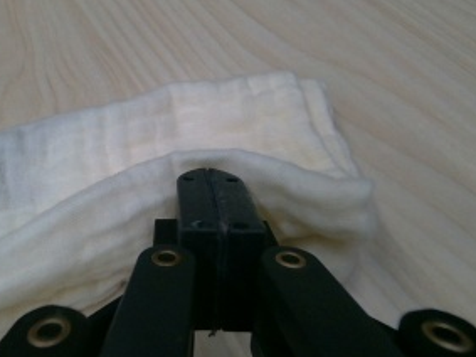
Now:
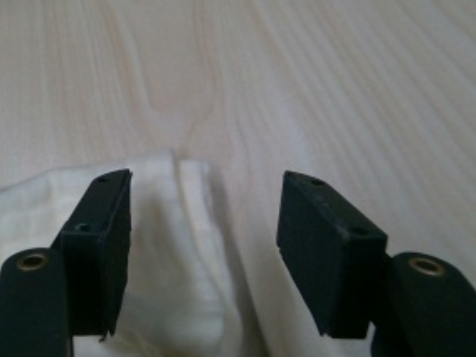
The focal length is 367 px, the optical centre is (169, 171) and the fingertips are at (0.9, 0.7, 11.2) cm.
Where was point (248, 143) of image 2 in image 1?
[56, 90]
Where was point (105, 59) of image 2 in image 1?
out of view
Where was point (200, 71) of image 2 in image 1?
[12, 41]
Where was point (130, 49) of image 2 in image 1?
out of view
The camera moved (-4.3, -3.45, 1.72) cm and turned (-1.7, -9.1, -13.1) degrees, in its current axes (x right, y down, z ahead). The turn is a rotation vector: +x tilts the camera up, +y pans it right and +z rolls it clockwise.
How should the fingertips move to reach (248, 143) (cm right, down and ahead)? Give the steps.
Same point in image 1: (56, 90)
Lens distortion: small
Without the rotation = (56, 90) rotated by (1.7, 9.1, 13.1) degrees = (138, 65)
Shift in x = 138 - 248 = -110 px
Pixels from centre = 138 - 169 = -31 px
Depth = (focal length * move right - pixels from centre * move ahead) / shift = (367 * (-4.3) - (-31) * 1.72) / (-110) = (-1578.1 - (-53.32)) / (-110) = -1524.78 / (-110) = 13.9 cm
Right of the camera = (x - centre x) * depth / focal length = (248 - 169) * 13.9 / 367 = 3.0 cm
Down from the camera = (y - centre y) * depth / focal length = (143 - 171) * 13.9 / 367 = -1.1 cm
Offset = (right, down, depth) - fingertips = (3.0, -1.1, 13.9) - (0.9, 0.7, 11.2) = (2.1, -1.8, 2.7) cm
Between the fingers? no
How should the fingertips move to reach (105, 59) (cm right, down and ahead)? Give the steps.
Same point in image 1: out of view, so can't triangulate
Depth ~ 16.7 cm
Right of the camera = (x - centre x) * depth / focal length = (105 - 169) * 16.7 / 367 = -2.9 cm
Down from the camera = (y - centre y) * depth / focal length = (59 - 171) * 16.7 / 367 = -5.1 cm
Offset = (right, down, depth) - fingertips = (-2.9, -5.1, 16.7) - (0.9, 0.7, 11.2) = (-3.8, -5.8, 5.5) cm
Between the fingers? no
